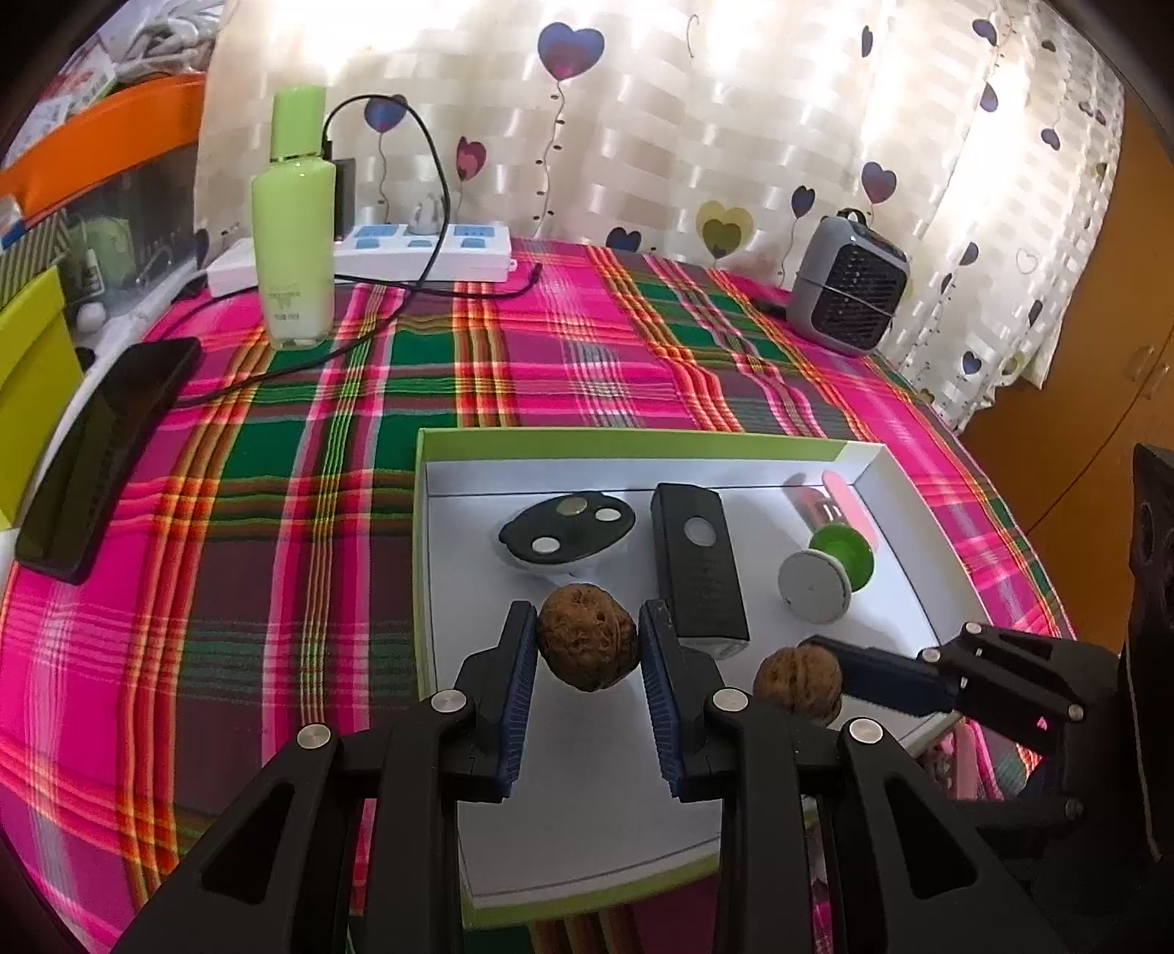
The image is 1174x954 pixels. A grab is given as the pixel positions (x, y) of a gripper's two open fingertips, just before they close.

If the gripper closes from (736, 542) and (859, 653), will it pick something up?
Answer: Yes

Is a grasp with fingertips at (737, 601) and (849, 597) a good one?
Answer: Yes

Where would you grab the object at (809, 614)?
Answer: [[744, 539], [853, 660]]

